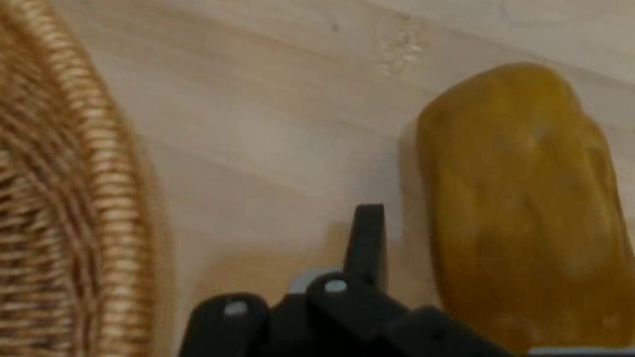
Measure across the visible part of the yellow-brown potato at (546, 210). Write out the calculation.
Physical size ~ 5.2 cm
Edges: (429, 239), (617, 193)
Size in pixels = sqrt((617 - 429)**2 + (239 - 193)**2) = 194 px
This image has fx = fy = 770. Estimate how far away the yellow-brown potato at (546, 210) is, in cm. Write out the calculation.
Depth = focal length * physical size / size in pixels = 770 * 5.2 / 194 = 20.6 cm
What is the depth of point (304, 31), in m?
0.276
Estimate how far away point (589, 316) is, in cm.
19.8
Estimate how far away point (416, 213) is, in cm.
25.3
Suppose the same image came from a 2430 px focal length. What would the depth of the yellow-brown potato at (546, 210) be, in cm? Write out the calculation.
Depth = focal length * physical size / size in pixels = 2430 * 5.2 / 194 = 65.1 cm
